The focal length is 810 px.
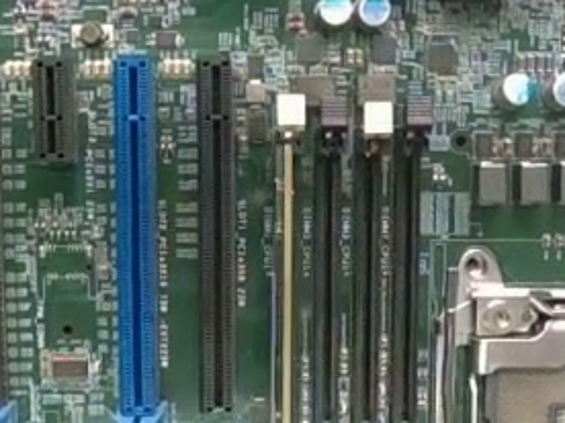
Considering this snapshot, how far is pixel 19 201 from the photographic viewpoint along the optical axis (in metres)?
0.21

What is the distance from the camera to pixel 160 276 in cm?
20.9

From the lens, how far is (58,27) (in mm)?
204

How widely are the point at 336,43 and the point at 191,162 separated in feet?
0.16

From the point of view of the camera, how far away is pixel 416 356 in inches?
8.31

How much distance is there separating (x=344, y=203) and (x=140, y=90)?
0.194ft

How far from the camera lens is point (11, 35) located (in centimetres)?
20.3

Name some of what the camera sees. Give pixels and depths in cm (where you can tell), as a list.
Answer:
- motherboard [74,317]: 20.9 cm
- ram [287,317]

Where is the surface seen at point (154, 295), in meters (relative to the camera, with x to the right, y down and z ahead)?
(-0.033, 0.021, 0.203)

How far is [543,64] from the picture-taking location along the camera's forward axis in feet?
0.69

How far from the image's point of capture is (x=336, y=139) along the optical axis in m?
0.19

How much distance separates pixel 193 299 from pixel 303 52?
7.0 centimetres

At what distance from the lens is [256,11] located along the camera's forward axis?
0.675ft

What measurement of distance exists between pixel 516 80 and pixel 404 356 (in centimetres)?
7.5

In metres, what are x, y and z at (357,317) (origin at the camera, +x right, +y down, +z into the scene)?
(0.019, 0.028, 0.209)
